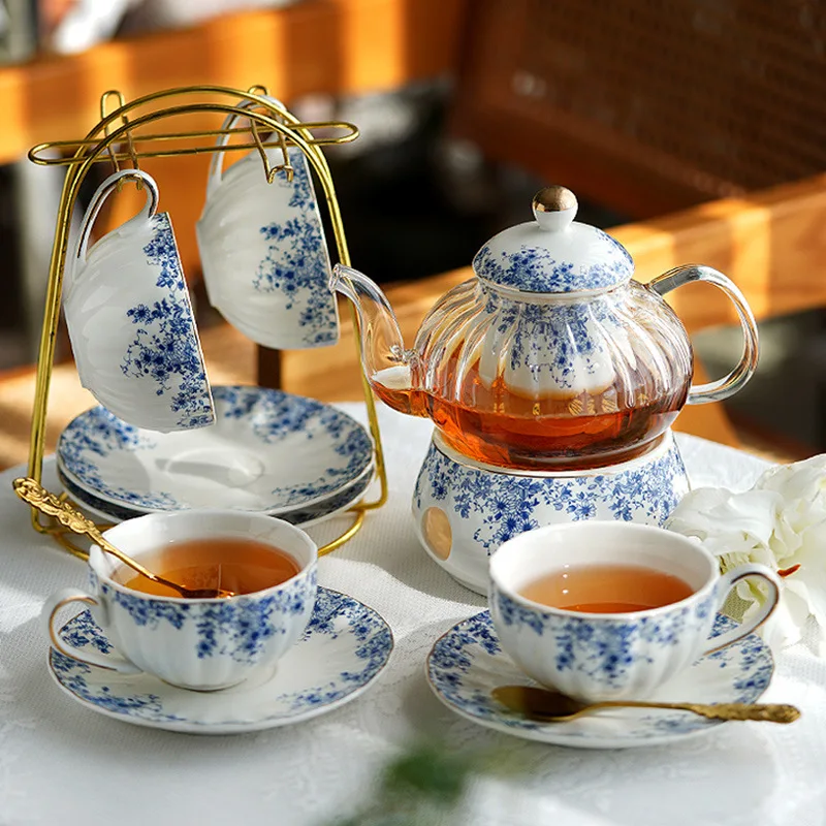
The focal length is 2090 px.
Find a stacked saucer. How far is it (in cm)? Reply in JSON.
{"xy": [221, 461], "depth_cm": 108.7}
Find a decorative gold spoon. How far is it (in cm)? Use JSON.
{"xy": [571, 707], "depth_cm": 83.2}
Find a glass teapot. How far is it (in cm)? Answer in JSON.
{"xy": [544, 348], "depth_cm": 91.9}
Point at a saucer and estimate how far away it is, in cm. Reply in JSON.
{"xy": [602, 729], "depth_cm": 82.0}
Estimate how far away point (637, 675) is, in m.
0.810
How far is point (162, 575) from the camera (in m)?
0.875
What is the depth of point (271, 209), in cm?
102.5
